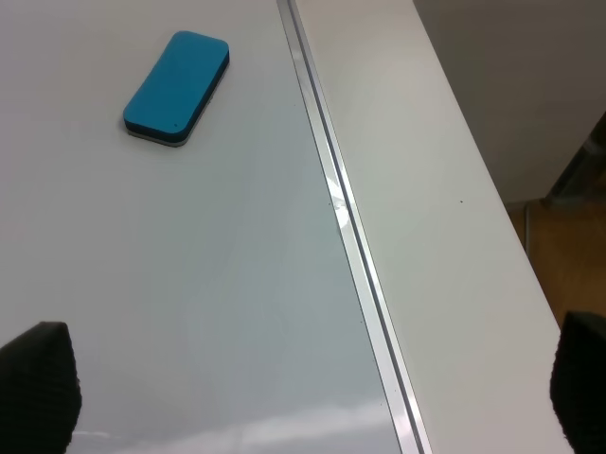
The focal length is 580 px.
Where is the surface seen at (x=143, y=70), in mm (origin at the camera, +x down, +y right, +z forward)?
(-136, -140, 502)

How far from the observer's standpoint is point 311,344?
39.0 centimetres

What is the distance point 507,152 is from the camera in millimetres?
1183

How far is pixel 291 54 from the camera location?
53.8 centimetres

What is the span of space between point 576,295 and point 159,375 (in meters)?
1.31

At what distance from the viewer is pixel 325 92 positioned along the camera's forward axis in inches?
20.41

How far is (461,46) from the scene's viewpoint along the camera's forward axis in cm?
87.6

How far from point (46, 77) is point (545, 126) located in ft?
3.09

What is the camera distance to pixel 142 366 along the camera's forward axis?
0.37 metres

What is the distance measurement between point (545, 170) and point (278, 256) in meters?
1.03

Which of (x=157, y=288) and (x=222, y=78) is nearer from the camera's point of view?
(x=157, y=288)

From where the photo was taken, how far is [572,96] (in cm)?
106.3

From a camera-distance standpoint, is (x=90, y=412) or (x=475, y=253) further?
(x=475, y=253)

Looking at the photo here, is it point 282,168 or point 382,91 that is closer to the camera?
point 282,168

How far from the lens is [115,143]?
1.497ft

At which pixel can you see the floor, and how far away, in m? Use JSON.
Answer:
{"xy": [560, 218], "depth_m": 1.560}

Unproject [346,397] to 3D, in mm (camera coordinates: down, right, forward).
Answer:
(110, 26, 373)

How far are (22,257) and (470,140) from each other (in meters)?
0.37
